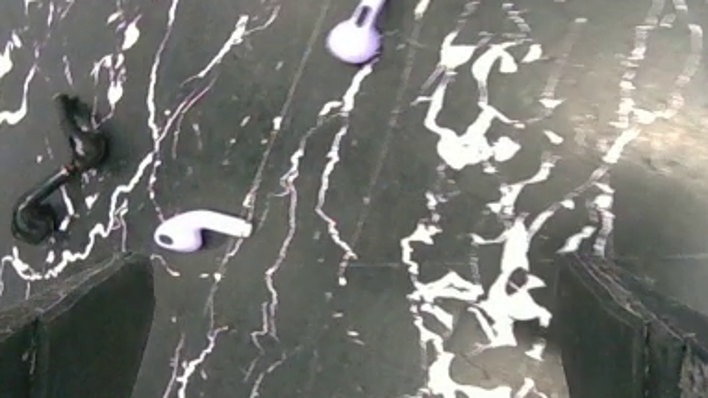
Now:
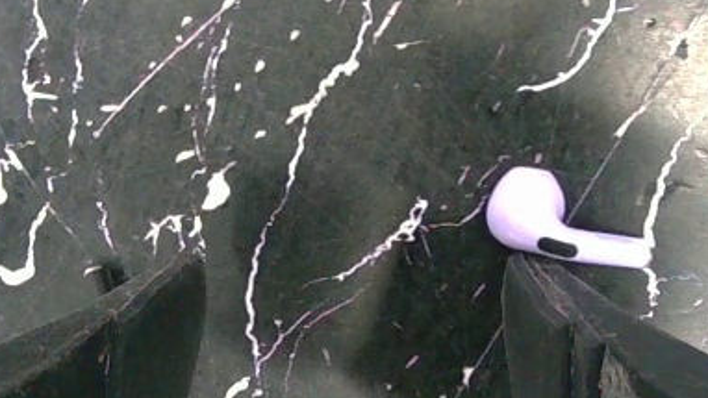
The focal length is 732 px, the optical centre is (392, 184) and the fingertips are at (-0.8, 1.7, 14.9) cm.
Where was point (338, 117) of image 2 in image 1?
out of view
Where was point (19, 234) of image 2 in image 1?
[18, 88]
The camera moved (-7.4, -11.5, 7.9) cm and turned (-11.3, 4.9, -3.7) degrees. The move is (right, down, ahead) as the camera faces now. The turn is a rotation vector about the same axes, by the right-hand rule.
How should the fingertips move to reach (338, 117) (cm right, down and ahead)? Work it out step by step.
Same point in image 1: out of view, so can't triangulate
Depth: about 15.7 cm
Right of the camera = (x - centre x) * depth / focal length = (338 - 392) * 15.7 / 732 = -1.2 cm
Down from the camera = (y - centre y) * depth / focal length = (117 - 184) * 15.7 / 732 = -1.4 cm
Offset = (right, down, depth) - fingertips = (-1.2, -1.4, 15.7) - (-0.8, 1.7, 14.9) = (-0.4, -3.1, 0.8) cm
Would the fingertips close on that exact spot? no
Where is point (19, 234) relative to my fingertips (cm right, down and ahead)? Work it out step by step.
Same point in image 1: (18, 88)
Lens distortion: small
With the camera's turn undone = (18, 88) rotated by (11.3, -4.9, 3.7) degrees = (-75, -103)
Disparity in y = -103 - 234 = -337 px
Pixels from centre = -103 - 184 = -287 px
Depth = (focal length * move down - pixels from centre * move ahead) / disparity = (732 * (-11.5) - (-287) * 7.9) / (-337) = (-8418 - (-2267.3)) / (-337) = -6150.7 / (-337) = 18.3 cm
Right of the camera = (x - centre x) * depth / focal length = (19 - 392) * 18.3 / 732 = -9.3 cm
Down from the camera = (y - centre y) * depth / focal length = (234 - 184) * 18.3 / 732 = 1.2 cm
Offset = (right, down, depth) - fingertips = (-9.3, 1.2, 18.3) - (-0.8, 1.7, 14.9) = (-8.5, -0.5, 3.4) cm
Would the fingertips close on that exact spot? no
